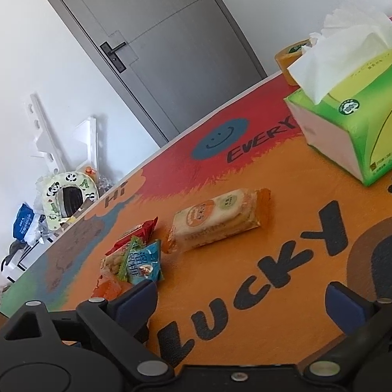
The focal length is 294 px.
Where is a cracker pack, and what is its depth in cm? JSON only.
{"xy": [217, 218], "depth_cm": 23.7}
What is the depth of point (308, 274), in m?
0.184
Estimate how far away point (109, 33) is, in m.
1.387
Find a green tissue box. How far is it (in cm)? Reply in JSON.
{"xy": [384, 111], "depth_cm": 17.0}
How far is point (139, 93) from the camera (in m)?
1.641
